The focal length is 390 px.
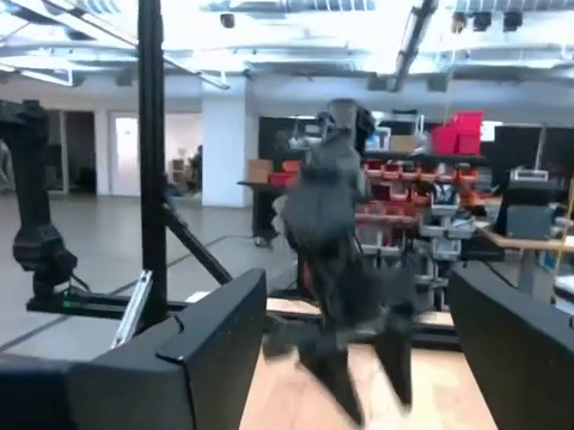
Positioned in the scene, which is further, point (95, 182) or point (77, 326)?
point (95, 182)

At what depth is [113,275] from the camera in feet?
11.467

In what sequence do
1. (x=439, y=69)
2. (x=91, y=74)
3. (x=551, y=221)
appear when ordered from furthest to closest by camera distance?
(x=91, y=74) > (x=439, y=69) > (x=551, y=221)

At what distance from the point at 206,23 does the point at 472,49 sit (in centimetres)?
318.7

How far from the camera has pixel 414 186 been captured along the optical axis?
7.293 ft

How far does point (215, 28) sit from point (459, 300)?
5.199 meters

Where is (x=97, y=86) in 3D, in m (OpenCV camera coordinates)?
(-2.659, -1.814, 5.673)

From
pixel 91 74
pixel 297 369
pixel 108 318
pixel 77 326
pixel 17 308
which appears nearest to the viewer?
pixel 297 369

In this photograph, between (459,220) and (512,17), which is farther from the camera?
(512,17)

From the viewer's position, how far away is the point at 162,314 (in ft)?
2.582

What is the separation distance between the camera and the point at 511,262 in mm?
4225

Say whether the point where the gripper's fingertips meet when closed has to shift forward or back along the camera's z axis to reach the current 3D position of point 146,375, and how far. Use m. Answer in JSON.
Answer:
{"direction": "back", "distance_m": 0.058}

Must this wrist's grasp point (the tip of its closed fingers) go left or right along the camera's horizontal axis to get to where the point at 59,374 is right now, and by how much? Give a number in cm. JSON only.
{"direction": "left", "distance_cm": 4.0}

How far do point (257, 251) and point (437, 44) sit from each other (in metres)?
3.236

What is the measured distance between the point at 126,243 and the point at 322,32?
10.941 feet

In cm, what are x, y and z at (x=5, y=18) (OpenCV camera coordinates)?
(-323.5, -227.0, 472.5)

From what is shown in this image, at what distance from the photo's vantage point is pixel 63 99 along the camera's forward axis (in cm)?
575.5

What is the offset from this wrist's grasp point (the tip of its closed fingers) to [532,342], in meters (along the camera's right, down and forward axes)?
(0.025, 0.004, -0.041)

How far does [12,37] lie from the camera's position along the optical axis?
496.6 cm

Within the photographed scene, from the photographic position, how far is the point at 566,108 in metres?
4.360

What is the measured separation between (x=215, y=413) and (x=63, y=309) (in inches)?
35.40

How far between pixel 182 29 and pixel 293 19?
1412 mm

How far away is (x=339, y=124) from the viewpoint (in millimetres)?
527

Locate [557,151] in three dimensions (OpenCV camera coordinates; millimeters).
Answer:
(3185, -752, 4271)

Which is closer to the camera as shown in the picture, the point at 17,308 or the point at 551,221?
the point at 551,221

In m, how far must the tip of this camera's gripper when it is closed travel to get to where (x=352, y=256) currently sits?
0.246

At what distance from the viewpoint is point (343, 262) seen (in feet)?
1.148
